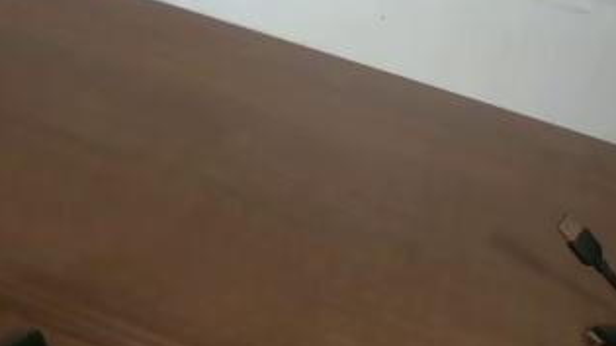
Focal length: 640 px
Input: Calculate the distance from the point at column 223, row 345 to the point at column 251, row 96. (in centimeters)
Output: 26
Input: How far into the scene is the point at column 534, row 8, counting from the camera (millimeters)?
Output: 570
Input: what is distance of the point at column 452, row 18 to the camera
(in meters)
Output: 0.59
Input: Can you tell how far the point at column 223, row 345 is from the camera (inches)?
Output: 12
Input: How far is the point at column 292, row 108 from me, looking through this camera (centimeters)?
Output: 53
